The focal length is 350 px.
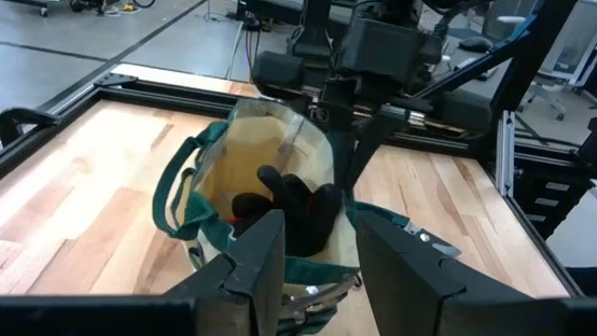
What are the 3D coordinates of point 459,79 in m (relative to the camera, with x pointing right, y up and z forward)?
(0.272, 0.150, 0.590)

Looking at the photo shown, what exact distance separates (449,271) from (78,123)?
0.63m

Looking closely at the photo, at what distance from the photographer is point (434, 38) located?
0.22m

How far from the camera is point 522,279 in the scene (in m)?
0.44

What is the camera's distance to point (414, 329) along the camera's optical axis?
2.74 inches

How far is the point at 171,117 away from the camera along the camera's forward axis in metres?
0.61

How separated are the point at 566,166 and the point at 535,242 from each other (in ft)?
0.87

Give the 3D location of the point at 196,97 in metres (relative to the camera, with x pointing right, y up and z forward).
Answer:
(-0.199, 0.138, 0.674)

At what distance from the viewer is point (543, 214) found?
2.366 ft

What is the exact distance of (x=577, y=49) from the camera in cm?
298.1

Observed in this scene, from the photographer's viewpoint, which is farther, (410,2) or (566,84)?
(566,84)

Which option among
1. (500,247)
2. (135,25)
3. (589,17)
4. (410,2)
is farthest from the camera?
(135,25)

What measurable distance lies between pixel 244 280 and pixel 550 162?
780 mm

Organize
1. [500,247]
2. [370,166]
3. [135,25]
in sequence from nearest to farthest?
1. [500,247]
2. [370,166]
3. [135,25]

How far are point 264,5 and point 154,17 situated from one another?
11.404ft

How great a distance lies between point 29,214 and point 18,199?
33 mm

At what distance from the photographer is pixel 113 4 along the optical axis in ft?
12.77

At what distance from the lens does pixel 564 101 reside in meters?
3.49

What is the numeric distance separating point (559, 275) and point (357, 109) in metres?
0.39

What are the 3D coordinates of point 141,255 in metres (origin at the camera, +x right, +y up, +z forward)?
(-0.169, -0.095, 0.373)

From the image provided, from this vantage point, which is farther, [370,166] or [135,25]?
[135,25]

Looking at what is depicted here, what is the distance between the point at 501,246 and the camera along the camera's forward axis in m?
0.48

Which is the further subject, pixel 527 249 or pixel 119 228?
pixel 527 249
